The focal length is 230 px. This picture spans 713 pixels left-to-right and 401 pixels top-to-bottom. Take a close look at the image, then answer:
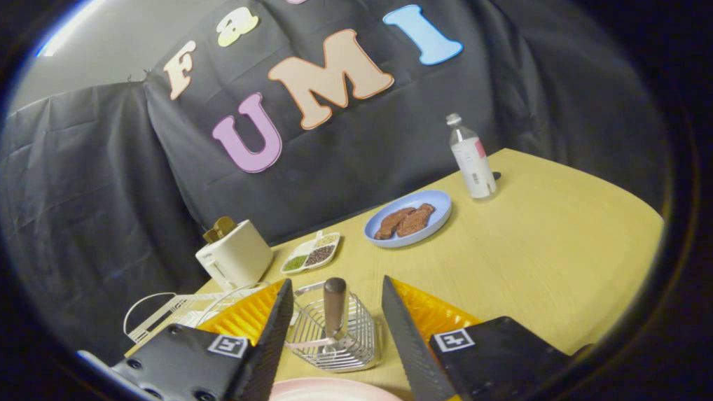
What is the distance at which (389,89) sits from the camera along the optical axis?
648 mm

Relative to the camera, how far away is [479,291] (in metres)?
0.224

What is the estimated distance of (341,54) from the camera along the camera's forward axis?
2.041 feet

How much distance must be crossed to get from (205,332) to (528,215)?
0.415 meters

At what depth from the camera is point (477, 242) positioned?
316 mm

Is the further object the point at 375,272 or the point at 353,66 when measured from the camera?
the point at 353,66

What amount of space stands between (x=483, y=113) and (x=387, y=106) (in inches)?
12.23

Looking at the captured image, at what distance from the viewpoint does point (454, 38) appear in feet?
1.654

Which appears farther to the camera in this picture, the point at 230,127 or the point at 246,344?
the point at 230,127

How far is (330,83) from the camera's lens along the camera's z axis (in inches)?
26.39

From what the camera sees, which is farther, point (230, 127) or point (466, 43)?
point (230, 127)

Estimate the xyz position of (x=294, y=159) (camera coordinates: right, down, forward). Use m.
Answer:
(-0.222, -0.170, 0.791)

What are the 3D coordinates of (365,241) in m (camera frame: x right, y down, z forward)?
(0.022, 0.106, 0.508)

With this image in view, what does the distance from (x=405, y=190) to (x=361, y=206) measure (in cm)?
17.0

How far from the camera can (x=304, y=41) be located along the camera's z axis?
0.618m

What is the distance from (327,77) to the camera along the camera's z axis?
0.664 meters

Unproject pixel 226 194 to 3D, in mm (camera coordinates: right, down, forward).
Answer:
(-561, -28, 881)

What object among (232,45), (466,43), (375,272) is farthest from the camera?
(232,45)

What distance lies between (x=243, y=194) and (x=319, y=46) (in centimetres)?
73.2

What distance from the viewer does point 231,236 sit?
1.721ft

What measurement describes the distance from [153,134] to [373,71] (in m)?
1.085

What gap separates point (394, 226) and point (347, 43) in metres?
0.690

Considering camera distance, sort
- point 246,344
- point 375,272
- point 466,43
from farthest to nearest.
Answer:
point 466,43 → point 375,272 → point 246,344
